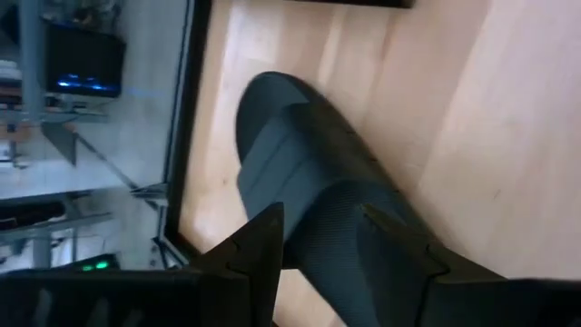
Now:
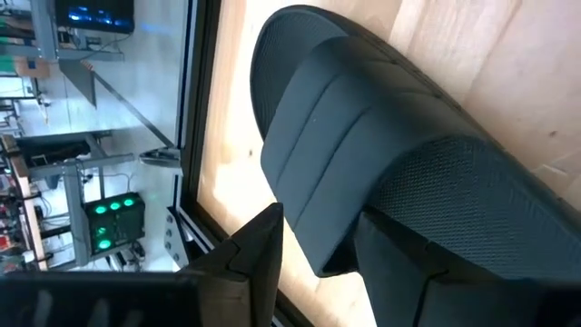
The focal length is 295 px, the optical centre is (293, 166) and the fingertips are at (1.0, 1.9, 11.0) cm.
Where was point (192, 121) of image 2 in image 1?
[178, 159]
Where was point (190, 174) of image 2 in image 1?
[174, 205]
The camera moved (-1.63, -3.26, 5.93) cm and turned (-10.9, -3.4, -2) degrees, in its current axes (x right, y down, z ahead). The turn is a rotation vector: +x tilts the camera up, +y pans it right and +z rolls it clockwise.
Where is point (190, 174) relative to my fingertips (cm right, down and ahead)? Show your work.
Same point in image 1: (174, 205)
Lens distortion: small
With the camera's turn undone = (174, 205) rotated by (10.9, 3.4, 2) degrees = (194, 145)
Disparity in y = 145 − 174 = -29 px
Pixels from centre = 145 − 166 = -21 px
Depth = (focal length × move down − pixels from centre × move ahead) / disparity = (295 × (-3.26) − (-21) × 5.93) / (-29) = (-961.7 − (-124.53)) / (-29) = -837.17 / (-29) = 28.9 cm
Right of the camera = (x − centre x) × depth / focal length = (190 − 293) × 28.9 / 295 = -10.1 cm
Down from the camera = (y − centre y) × depth / focal length = (174 − 166) × 28.9 / 295 = 0.8 cm
From the fingertips = (right, down, depth) − fingertips = (-10.1, 0.8, 28.9) − (1.0, 1.9, 11.0) = (-11.1, -1.1, 17.9) cm
Between the fingers? no
